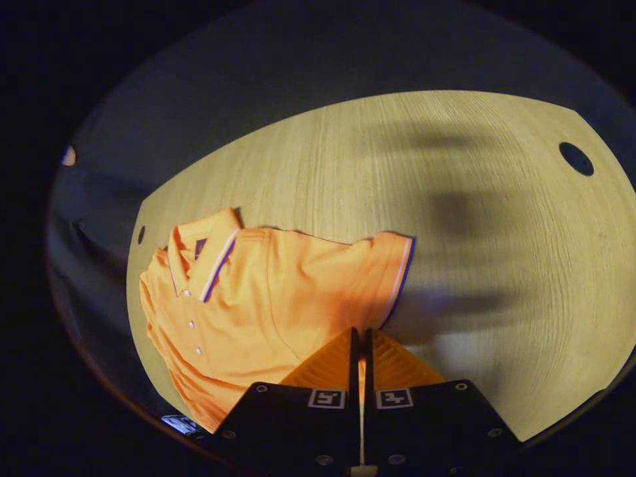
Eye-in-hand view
- I'd like to know the distance between the point at (374, 246) and the wooden table located at (462, 165).
Options: 109mm | 61mm
- 109mm
- What depth would a depth sensor at the camera report for the striped collar located at (214, 258)?
Options: 550mm | 217mm | 345mm | 875mm
- 217mm
- Let me know whether the orange polo shirt located at (250, 305) is farther from the camera than 320mm.
Options: Yes | No
- No
- Which lies at the greater depth: the point at (479, 281) or the wooden table located at (462, 165)?
Options: the wooden table located at (462, 165) | the point at (479, 281)
- the wooden table located at (462, 165)
- Find which of the point at (465, 377) and the point at (496, 107) lies farther from the camera.
Options: the point at (465, 377) | the point at (496, 107)
- the point at (496, 107)
